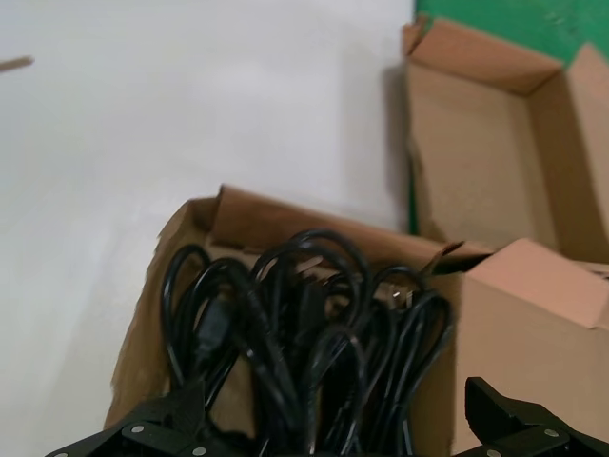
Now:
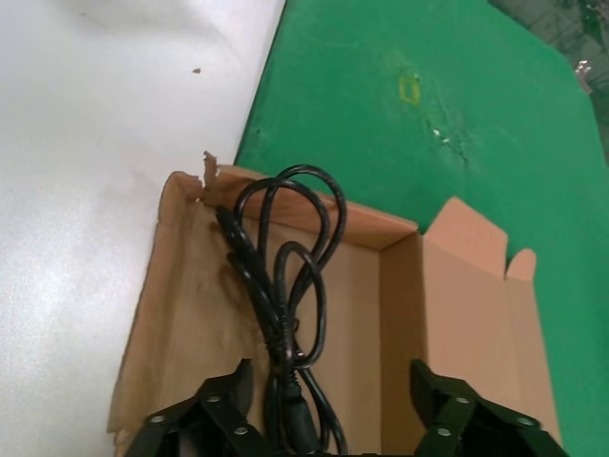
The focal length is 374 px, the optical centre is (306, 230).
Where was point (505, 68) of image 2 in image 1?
out of view
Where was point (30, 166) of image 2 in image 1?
[301, 41]
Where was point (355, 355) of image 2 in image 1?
[523, 162]
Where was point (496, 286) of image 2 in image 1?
out of view
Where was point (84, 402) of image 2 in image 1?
[369, 172]
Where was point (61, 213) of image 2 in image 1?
[325, 68]
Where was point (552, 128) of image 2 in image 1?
out of view
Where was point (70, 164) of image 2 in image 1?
[321, 39]
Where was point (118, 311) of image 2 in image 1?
[373, 124]
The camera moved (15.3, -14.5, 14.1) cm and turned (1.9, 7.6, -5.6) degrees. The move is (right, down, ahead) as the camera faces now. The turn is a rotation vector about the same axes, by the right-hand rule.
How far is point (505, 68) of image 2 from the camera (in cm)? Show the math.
In image 1: out of view, so can't triangulate
Estimated depth ≈ 59.0 cm
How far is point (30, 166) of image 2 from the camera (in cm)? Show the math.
In image 1: (301, 41)
Lens distortion: small
With the camera's turn undone = (301, 41) rotated by (-1.9, -7.6, 5.6) degrees = (269, 53)
Parallax in x = 269 - 30 = 239 px
Pixels from centre = 269 - 306 = -37 px
Depth = (focal length × move right - pixels from centre × move ahead) / parallax = (374 × 15.3 - (-37) × 14.1) / 239 = (5722.2 - (-521.7)) / 239 = 6243.9 / 239 = 26.1 cm
